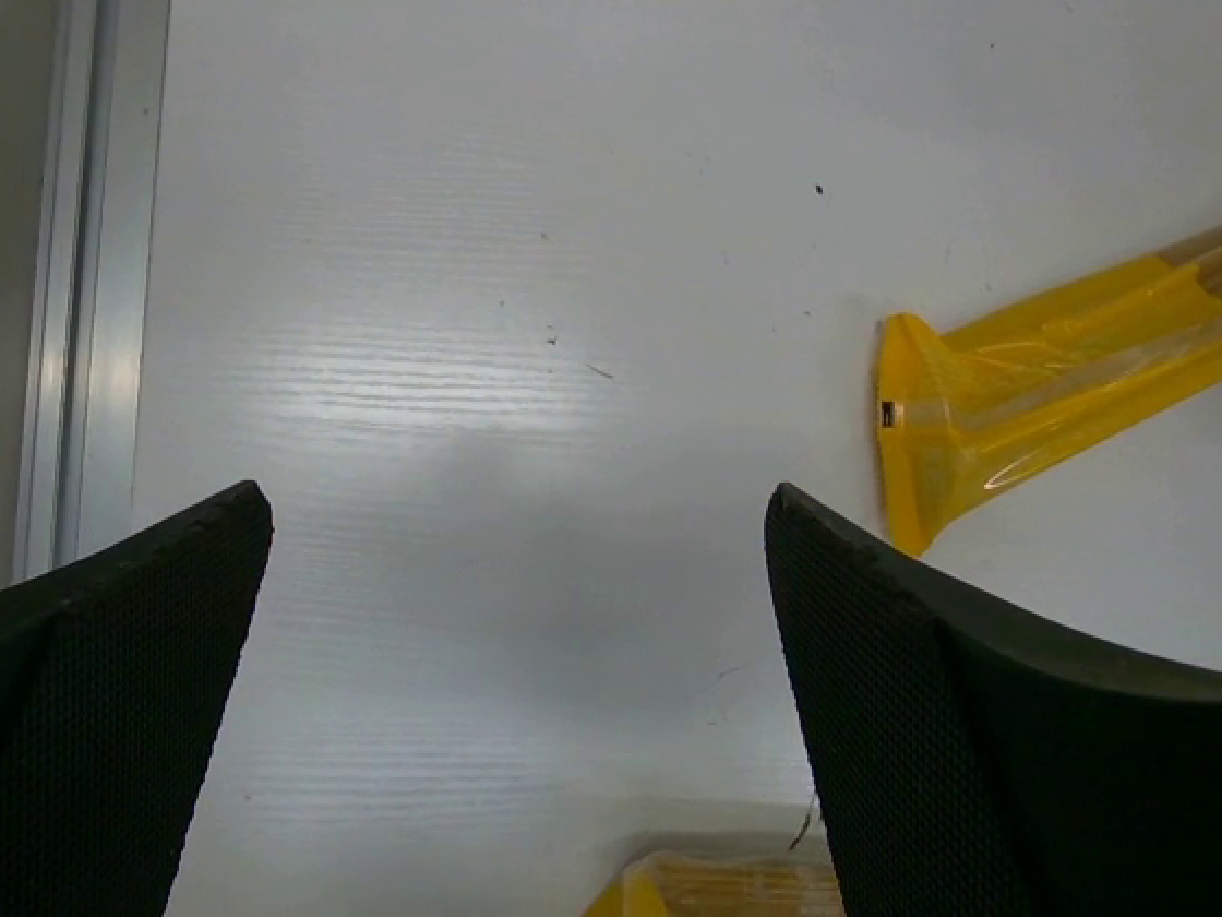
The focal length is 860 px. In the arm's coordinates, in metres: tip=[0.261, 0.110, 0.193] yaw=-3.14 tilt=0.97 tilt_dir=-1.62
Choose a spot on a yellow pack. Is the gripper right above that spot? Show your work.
Yellow pack: pixel (993, 402)
Spot straight below the gripper: (495, 485)
Offset right in the picture ≈ 0.187 m
Offset up in the picture ≈ 0.033 m
Picture right, in the arm's axes = (cos(yaw), sin(yaw)) = (cos(-3.14), sin(-3.14)) = (-1.000, -0.002)
Picture up, in the arm's axes = (-sin(yaw), cos(yaw)) = (0.002, -1.000)
Move = offset right * picture right + offset up * picture up = 0.187 * (-1.000, -0.002) + 0.033 * (0.002, -1.000) = (-0.187, -0.033) m
Target = tip + move = (0.261, 0.110) + (-0.187, -0.033) = (0.074, 0.077) m
Distance to move = sqrt((-0.187)^2 + (-0.033)^2) = 0.190 m
Lined up (within 0.02 m)? 0.190 >= 0.02, so no
